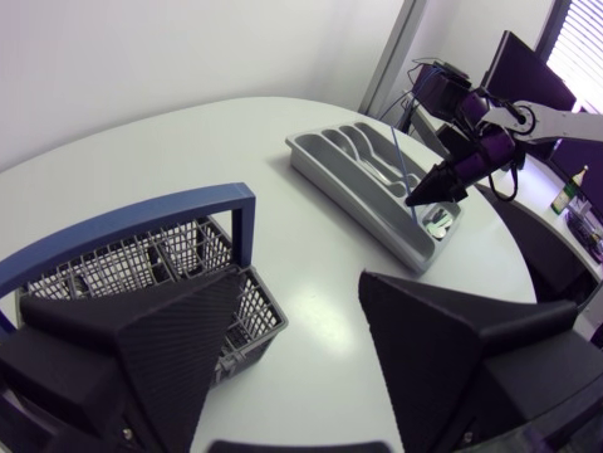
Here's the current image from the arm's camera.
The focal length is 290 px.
**What distance is pixel x=328, y=363 from the camera at?
A: 87.5cm
B: 143.2cm
C: 53.5cm
D: 32.7cm**
D: 32.7cm

**i need the depth for the basket at x=97, y=266
A: 20.5cm
B: 35.5cm
C: 11.8cm
D: 6.8cm**
A: 20.5cm

**How far away from the viewer does the tray at x=336, y=161 sit?
A: 109.3cm
B: 30.1cm
C: 208.3cm
D: 57.3cm**
D: 57.3cm

**please estimate depth for pixel x=506, y=130
A: 14.4cm
B: 31.4cm
C: 68.8cm
D: 150.5cm**
B: 31.4cm

**Between pixel x=357, y=441 and pixel x=118, y=73, which is further from where the shot was taken?
A: pixel x=357, y=441
B: pixel x=118, y=73**
B: pixel x=118, y=73

